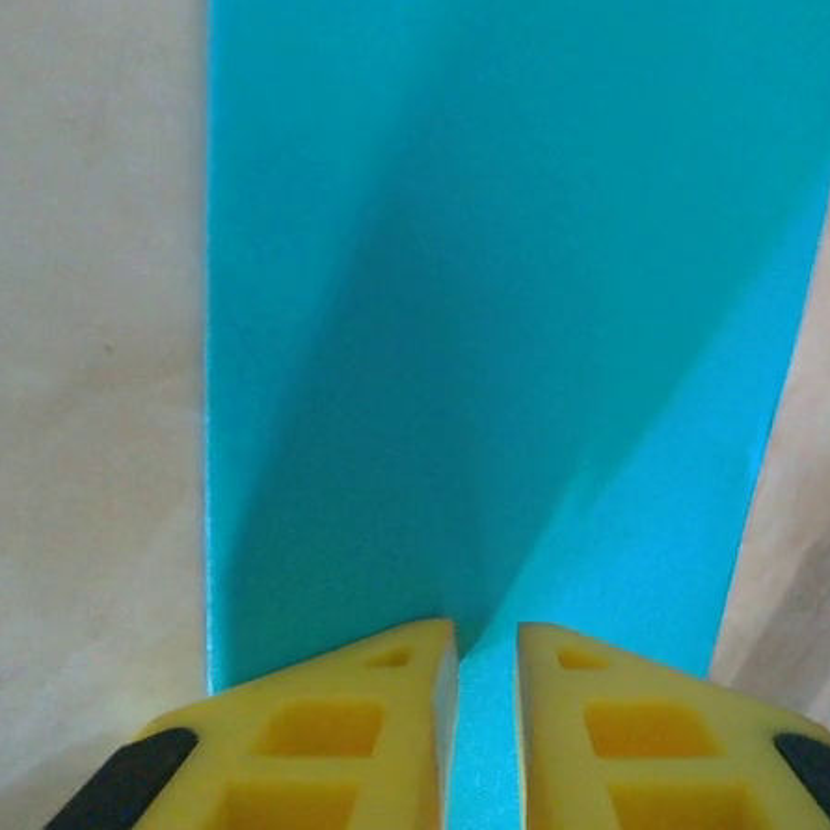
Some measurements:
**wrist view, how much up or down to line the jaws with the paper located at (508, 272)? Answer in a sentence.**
In the eye-in-hand camera, the up/down gap between the gripper's aim and the paper located at (508, 272) is 48 millimeters up.

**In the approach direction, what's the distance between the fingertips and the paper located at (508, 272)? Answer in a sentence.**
For the fingertips to be even with the paper located at (508, 272), the arm must advance 9 millimeters.

